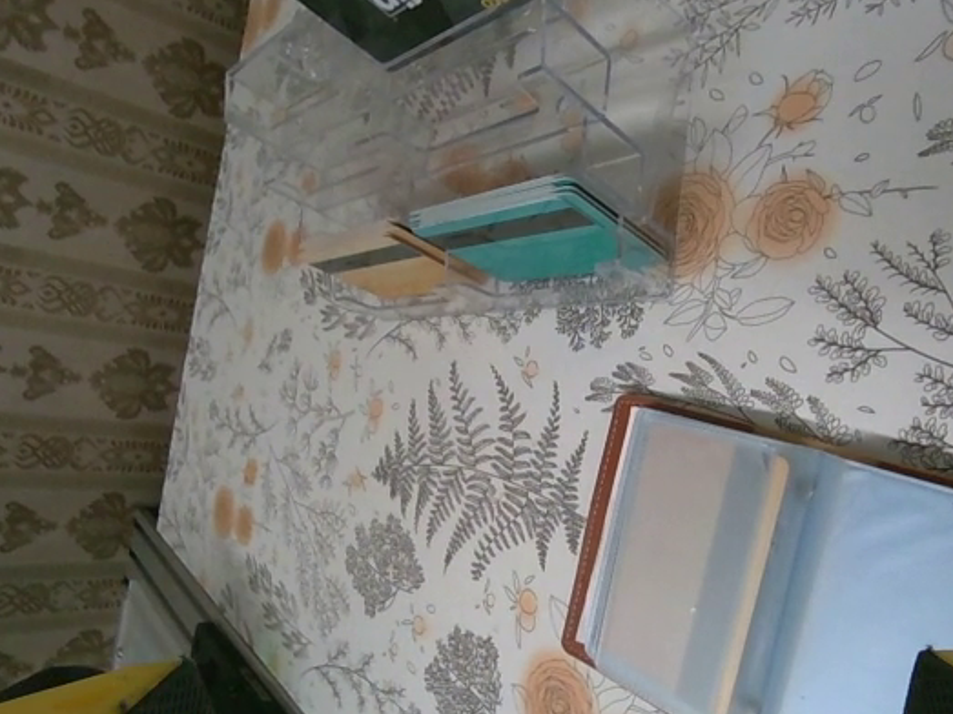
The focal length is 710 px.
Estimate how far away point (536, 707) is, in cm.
29.4
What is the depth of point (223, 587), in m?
0.529
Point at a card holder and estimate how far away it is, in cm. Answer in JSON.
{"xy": [839, 658], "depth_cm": 20.0}
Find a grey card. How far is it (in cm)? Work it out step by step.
Location: (675, 556)
Edge pixels: (644, 697), (715, 427)
Apparent span = √((715 − 644)² + (697 − 427)²) = 279 px
True span ≈ 9.5 cm
Distance from the camera = focal length × true span / apparent span = 710 × 9.5 / 279 = 24.2 cm
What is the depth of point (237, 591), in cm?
51.0
